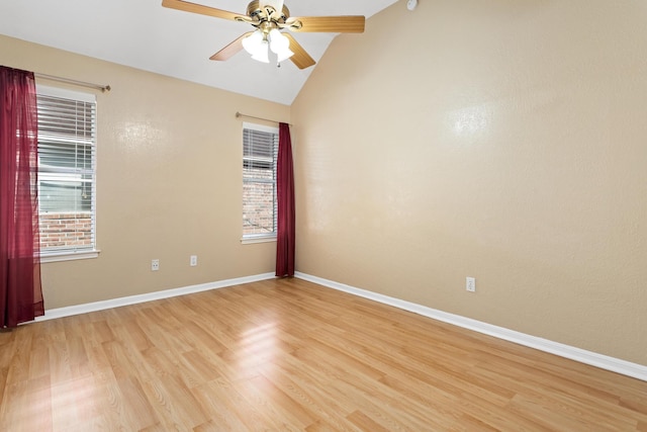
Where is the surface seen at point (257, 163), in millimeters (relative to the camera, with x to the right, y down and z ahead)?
(-968, -768, 4652)

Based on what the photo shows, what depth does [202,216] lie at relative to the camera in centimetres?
408

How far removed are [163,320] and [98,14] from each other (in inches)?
114

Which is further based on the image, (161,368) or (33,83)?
(33,83)

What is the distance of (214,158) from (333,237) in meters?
1.87

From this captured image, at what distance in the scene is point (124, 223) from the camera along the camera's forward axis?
11.5 ft

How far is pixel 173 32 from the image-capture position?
3.33 m

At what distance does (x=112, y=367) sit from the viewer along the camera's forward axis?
220 centimetres

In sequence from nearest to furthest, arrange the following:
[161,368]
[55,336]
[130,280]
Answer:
[161,368] < [55,336] < [130,280]

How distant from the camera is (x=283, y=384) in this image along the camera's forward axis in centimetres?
201

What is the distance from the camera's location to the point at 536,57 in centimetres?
252

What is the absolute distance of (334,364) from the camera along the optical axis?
2268mm

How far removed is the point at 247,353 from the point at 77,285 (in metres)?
2.10

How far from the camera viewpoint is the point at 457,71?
2.98m

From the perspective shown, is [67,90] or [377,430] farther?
[67,90]

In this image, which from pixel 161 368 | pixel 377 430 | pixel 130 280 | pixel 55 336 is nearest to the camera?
pixel 377 430

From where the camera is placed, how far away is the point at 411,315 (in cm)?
327

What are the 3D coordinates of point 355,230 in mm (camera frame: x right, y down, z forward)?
(401, 178, 4004)

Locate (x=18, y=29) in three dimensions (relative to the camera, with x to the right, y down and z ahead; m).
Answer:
(-2.71, -1.65, 2.83)

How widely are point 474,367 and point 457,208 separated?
1.39m

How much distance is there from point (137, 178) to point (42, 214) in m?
0.90

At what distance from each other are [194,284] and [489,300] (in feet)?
11.0

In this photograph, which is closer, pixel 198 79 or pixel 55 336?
pixel 55 336
